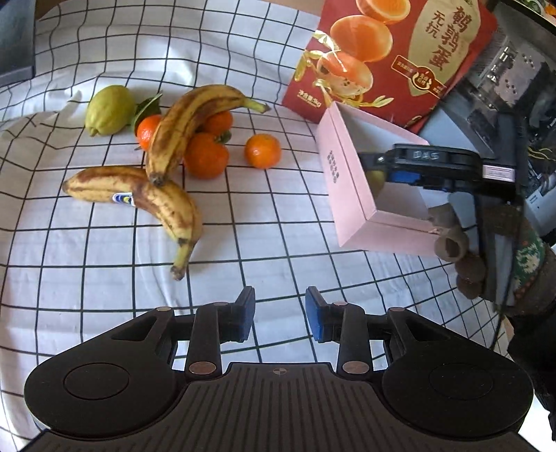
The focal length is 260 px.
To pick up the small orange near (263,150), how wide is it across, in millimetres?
41 millimetres

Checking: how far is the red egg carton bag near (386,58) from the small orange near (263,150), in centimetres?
23.4 centimetres

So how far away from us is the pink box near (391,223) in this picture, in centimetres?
24.4 centimetres

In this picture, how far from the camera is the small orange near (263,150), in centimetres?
27.9 centimetres

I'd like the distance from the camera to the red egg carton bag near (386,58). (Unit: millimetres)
291 millimetres

